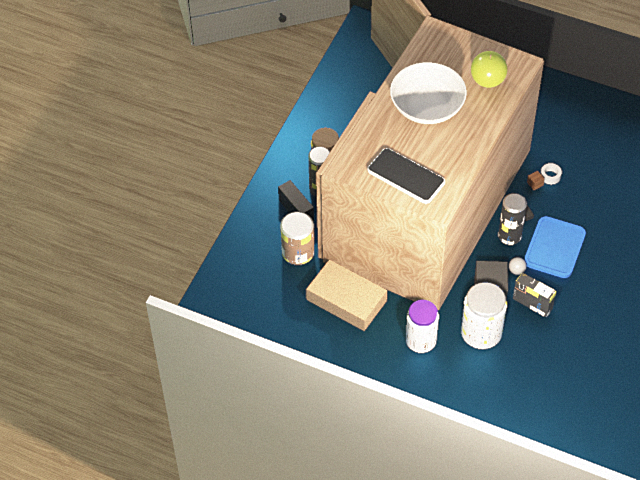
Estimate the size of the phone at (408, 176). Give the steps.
Physical size ≈ 15.5 cm
Edges: (375, 158), (437, 192)
Size in the image = √((437 - 375)² + (192 - 158)²) = 71 px
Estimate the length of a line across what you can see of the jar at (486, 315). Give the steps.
Physical size ≈ 8.9 cm
Edges: (463, 313), (504, 318)
Size in the image = √((504 - 463)² + (318 - 313)²) = 41 px
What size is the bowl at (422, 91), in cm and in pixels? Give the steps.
Physical size ≈ 16.1 cm
Edges: (392, 81), (462, 104)
Size in the image = √((462 - 392)² + (104 - 81)²) = 74 px
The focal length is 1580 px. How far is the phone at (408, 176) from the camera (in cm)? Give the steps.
Distance = focal length · physical size / size in the image = 1580 · 15.5 / 71 = 344.9 cm
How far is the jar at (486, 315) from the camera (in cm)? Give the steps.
Distance = focal length · physical size / size in the image = 1580 · 8.9 / 41 = 343.0 cm
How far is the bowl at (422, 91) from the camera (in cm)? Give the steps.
Distance = focal length · physical size / size in the image = 1580 · 16.1 / 74 = 343.8 cm
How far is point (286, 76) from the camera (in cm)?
513.0
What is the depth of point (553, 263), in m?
3.579
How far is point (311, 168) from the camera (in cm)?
361.2
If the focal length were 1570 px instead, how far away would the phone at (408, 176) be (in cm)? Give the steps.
Distance = focal length · physical size / size in the image = 1570 · 15.5 / 71 = 342.7 cm
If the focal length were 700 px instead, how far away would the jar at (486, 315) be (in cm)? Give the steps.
Distance = focal length · physical size / size in the image = 700 · 8.9 / 41 = 152.0 cm
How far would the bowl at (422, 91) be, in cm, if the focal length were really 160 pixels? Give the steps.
Distance = focal length · physical size / size in the image = 160 · 16.1 / 74 = 34.8 cm
